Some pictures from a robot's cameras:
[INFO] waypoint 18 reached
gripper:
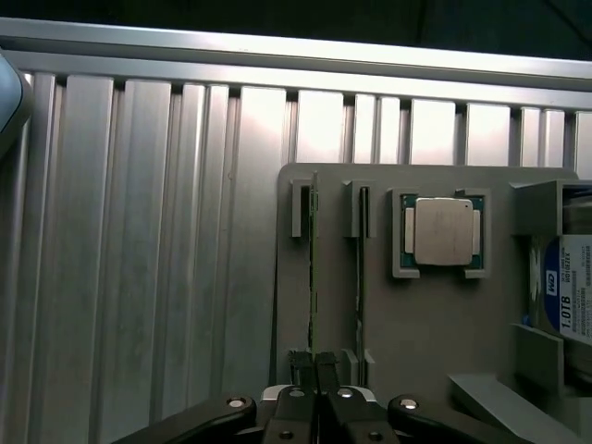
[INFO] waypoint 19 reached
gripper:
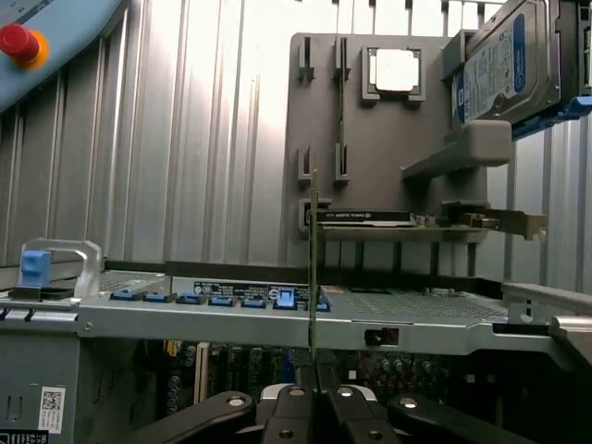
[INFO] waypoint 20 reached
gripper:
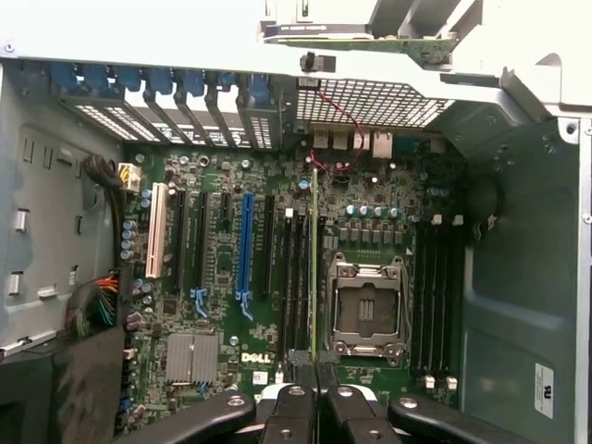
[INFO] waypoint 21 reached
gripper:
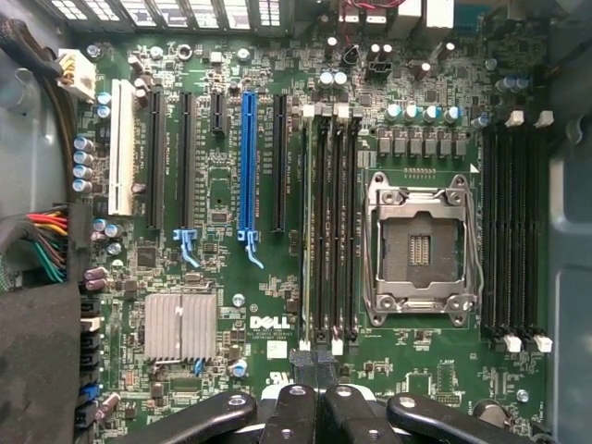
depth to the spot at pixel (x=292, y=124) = 24.8 cm
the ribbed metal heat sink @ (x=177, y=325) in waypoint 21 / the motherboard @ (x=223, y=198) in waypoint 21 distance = 8.9 cm
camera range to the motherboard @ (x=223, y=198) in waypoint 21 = 24.7 cm
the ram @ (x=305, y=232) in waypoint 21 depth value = 24.4 cm
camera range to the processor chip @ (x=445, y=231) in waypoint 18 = 23.0 cm
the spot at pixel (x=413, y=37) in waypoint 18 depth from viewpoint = 113.8 cm
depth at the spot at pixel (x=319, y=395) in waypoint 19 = 11.6 cm
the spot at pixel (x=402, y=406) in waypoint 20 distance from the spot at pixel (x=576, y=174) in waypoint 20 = 19.2 cm
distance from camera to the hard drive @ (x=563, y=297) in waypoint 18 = 21.1 cm
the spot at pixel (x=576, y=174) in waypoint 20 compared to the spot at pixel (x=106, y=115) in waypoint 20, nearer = the spot at pixel (x=576, y=174) in waypoint 20
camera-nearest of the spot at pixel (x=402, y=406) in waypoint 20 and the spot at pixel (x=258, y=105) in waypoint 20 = the spot at pixel (x=402, y=406) in waypoint 20
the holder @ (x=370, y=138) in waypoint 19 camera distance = 37.5 cm
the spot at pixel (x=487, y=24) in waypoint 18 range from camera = 115.8 cm
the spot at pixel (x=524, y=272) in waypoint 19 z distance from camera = 38.6 cm
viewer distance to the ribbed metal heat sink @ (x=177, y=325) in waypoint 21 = 23.7 cm
